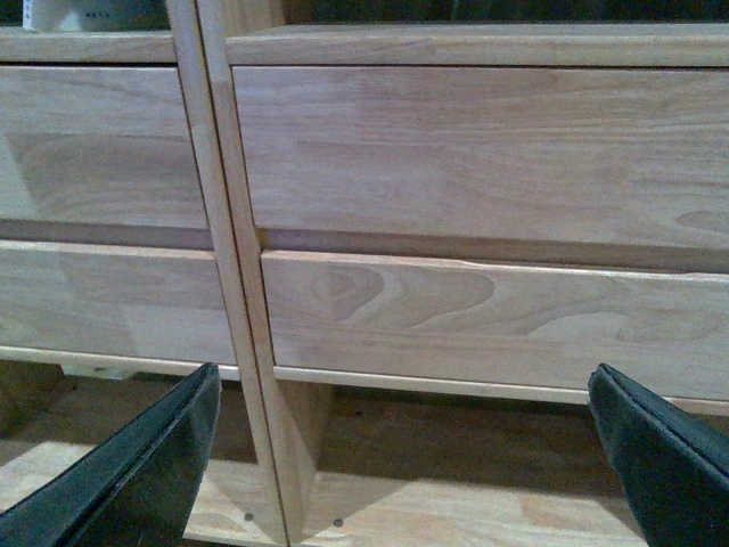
- depth of pixel (131, 231): 421 millimetres
- lens-to-pixel (445, 328) distance: 424 millimetres
- pixel (450, 365) depth from viewpoint: 446 millimetres
- farther from camera (pixel (598, 303) vs pixel (629, 466)): pixel (598, 303)
- pixel (259, 241) depth (from camera): 406 millimetres
- distance from camera to pixel (705, 90): 294 millimetres
